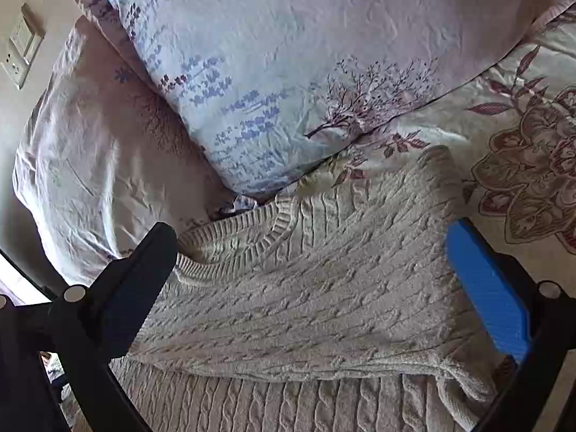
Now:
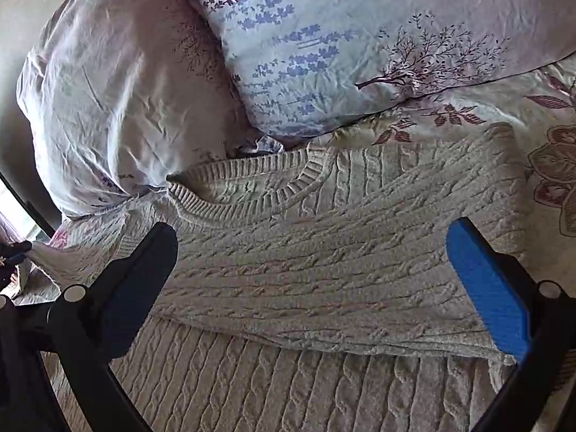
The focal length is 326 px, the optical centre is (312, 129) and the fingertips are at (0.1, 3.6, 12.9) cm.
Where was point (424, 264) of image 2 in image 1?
[372, 295]
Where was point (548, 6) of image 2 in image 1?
[469, 14]
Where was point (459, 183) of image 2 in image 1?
[399, 214]
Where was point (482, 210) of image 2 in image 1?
[418, 238]
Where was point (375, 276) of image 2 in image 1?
[335, 310]
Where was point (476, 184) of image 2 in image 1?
[412, 213]
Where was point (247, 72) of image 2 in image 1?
[209, 142]
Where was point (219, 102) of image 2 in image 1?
[192, 173]
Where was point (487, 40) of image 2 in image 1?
[415, 66]
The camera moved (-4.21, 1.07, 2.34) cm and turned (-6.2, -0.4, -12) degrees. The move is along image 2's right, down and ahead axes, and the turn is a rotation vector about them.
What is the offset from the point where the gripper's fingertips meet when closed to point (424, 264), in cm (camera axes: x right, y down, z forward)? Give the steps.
Same point in image 1: (372, 295)
Lens distortion: too large to triangulate
Depth ~ 16.1 cm
Right of the camera ~ 6.1 cm
Down from the camera ~ 7.5 cm
From the fingertips = (right, down, depth) - fingertips = (6.1, 7.5, 16.1) - (0.1, 3.6, 12.9) = (6.0, 3.9, 3.2) cm
Between the fingers? no
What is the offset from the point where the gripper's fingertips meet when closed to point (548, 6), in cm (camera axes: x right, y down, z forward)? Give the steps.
Same point in image 1: (469, 14)
Lens distortion: too large to triangulate
Depth ~ 19.8 cm
Right of the camera ~ 19.0 cm
Down from the camera ~ -9.9 cm
From the fingertips = (right, down, depth) - fingertips = (19.0, -9.9, 19.8) - (0.1, 3.6, 12.9) = (18.9, -13.5, 6.9) cm
Between the fingers? no
